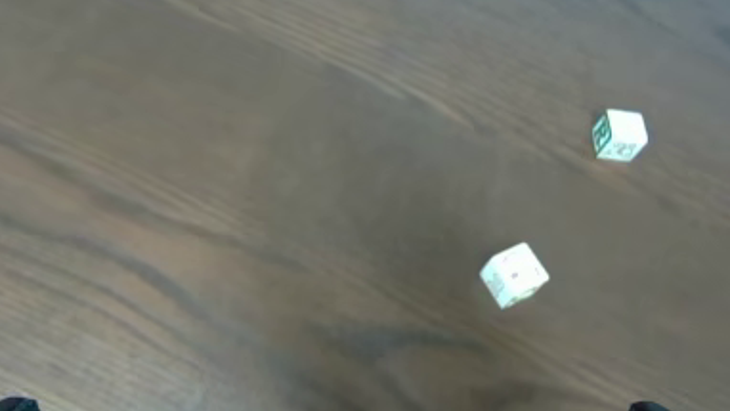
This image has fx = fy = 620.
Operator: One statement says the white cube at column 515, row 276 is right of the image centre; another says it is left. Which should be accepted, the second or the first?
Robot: the first
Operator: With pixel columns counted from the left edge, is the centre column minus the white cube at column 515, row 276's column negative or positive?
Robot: negative
